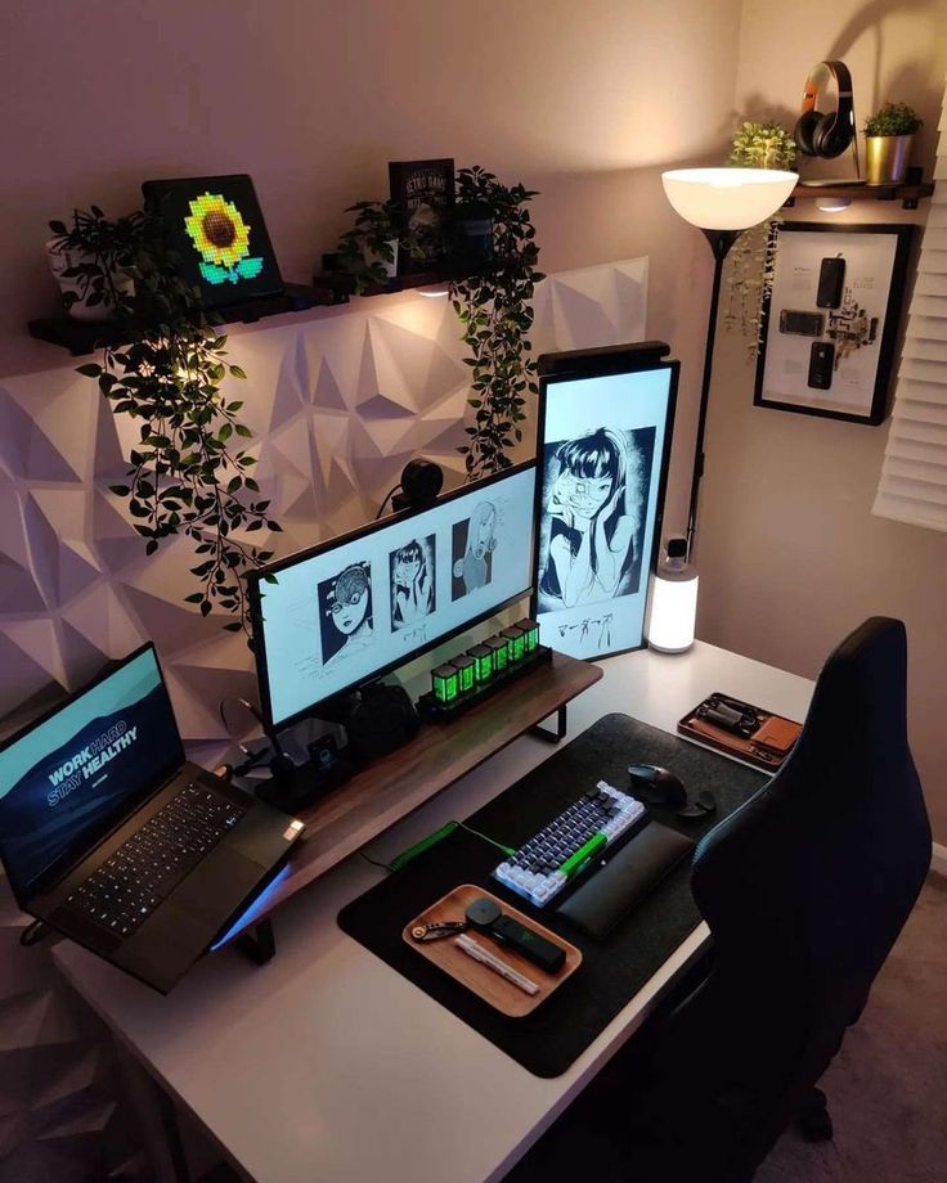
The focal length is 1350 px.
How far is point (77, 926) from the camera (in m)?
1.931
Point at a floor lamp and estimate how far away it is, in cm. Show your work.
Pixel: (719, 226)
Edge pixels: (689, 554), (731, 169)
Size in the image = √((731 − 689)² + (554 − 169)²) = 387 px
True size ≈ 75.3 cm
Distance = focal length × true size ÷ size in the image = 1350 × 75.3 ÷ 387 = 262.7 cm
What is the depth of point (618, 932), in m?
2.124
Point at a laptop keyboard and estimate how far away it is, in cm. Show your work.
Pixel: (155, 860)
Edge pixels: (89, 920), (225, 797)
Size in the image = √((225 − 89)² + (920 − 797)²) = 183 px
True size ≈ 27.6 cm
Distance = focal length × true size ÷ size in the image = 1350 × 27.6 ÷ 183 = 203.6 cm
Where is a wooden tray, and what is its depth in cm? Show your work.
Pixel: (483, 972)
Edge pixels: (416, 916), (556, 989)
Size in the image = √((556 − 416)² + (989 − 916)²) = 158 px
True size ≈ 24.0 cm
Distance = focal length × true size ÷ size in the image = 1350 × 24.0 ÷ 158 = 205.1 cm
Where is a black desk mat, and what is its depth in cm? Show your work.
Pixel: (512, 830)
Edge pixels: (431, 995), (713, 752)
Size in the image = √((713 − 431)² + (995 − 752)²) = 372 px
True size ≈ 59.7 cm
Distance = focal length × true size ÷ size in the image = 1350 × 59.7 ÷ 372 = 216.7 cm
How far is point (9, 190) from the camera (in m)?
1.920
